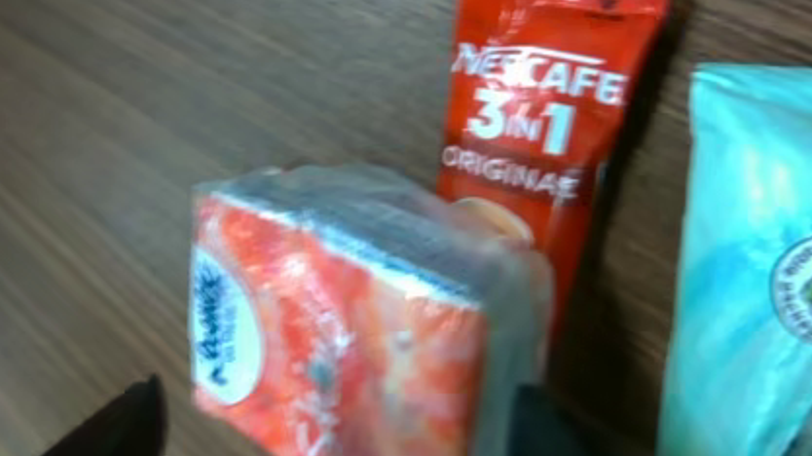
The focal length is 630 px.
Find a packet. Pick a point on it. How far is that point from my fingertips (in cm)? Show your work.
Where the fingertips would meet: at (335, 413), depth ≈ 9.5 cm
Packet: at (561, 16), depth ≈ 10.3 cm
Ahead = object depth - fingertip depth = 10.3 - 9.5 = 0.8 cm
Right of the fingertips ≈ 3.7 cm
Down from the fingertips ≈ -6.2 cm
Total distance = sqrt(ahead^2 + right^2 + down^2) = sqrt(0.8^2 + 3.7^2 + (-6.2)^2) = 7.3 cm
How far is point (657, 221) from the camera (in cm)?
11.0
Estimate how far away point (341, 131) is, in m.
0.14
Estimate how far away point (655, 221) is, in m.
0.11
